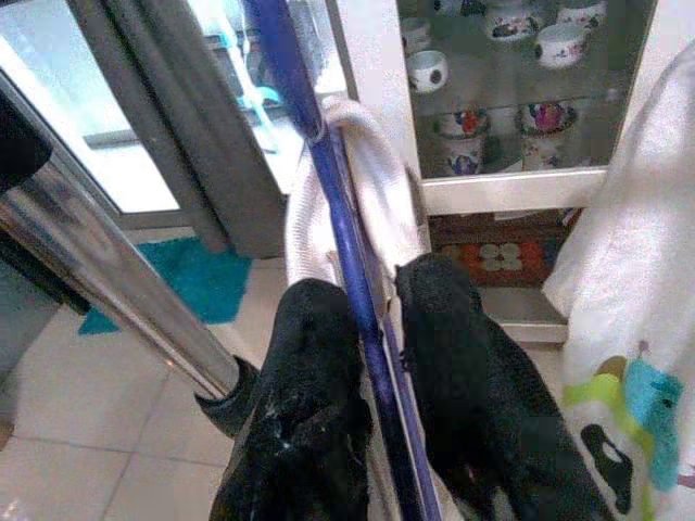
The spot at <92, 440> lies at roughly 88.6 centimeters from the camera.
Of the spot at <342, 337> and the spot at <648, 55>, the shallower in depth is the spot at <342, 337>.
The depth at the spot at <300, 103> is 7.4 centimeters.
Of the spot at <101, 479> and the spot at <231, 183>, the lower depth value goes to the spot at <101, 479>.
The camera sees the spot at <436, 307> at a depth of 7.9 centimeters.
The spot at <648, 55> and the spot at <300, 103> sit about 53.9 centimeters from each other.
